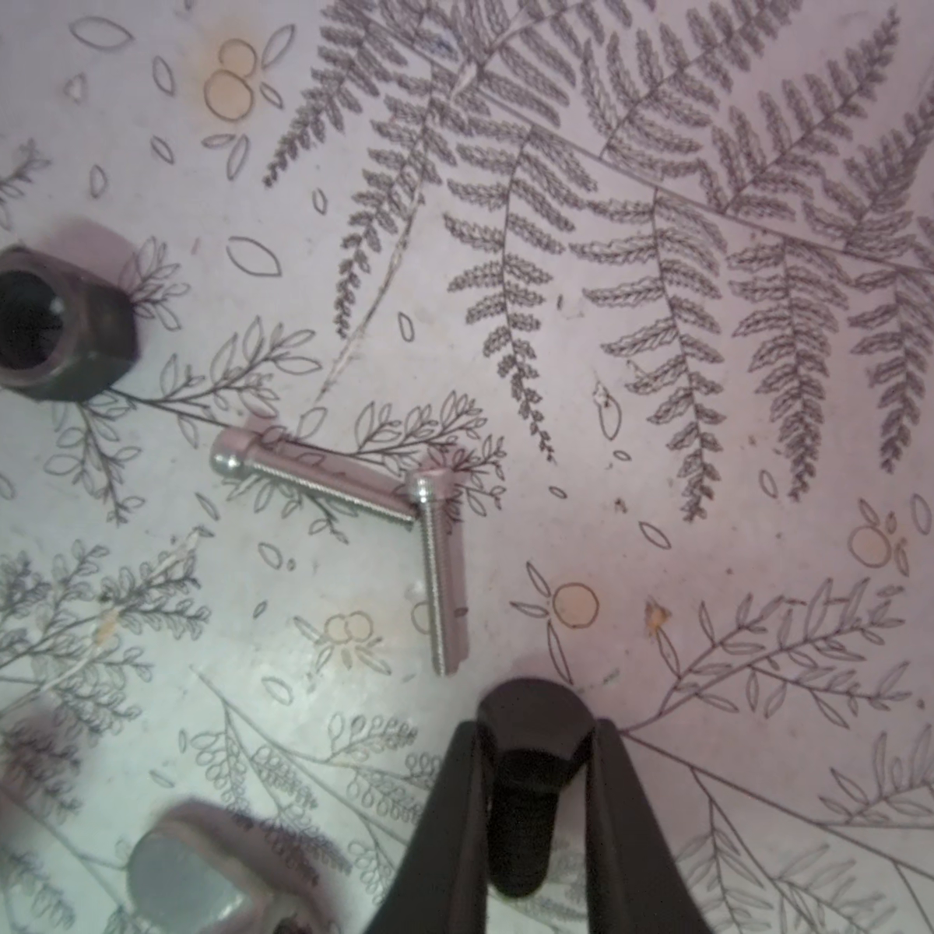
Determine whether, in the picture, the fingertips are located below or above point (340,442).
The fingertips appear below point (340,442) in the picture.

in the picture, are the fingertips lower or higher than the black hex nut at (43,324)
In the picture, the fingertips appear lower than the black hex nut at (43,324).

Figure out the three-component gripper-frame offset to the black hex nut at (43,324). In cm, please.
For the tool tip to get to the black hex nut at (43,324), move it 9.0 centimetres to the left, 6.6 centimetres up and 3.1 centimetres forward.

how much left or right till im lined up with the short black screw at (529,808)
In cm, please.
I need to move sideways to line up with the short black screw at (529,808), and the move is 0.2 centimetres to the left.

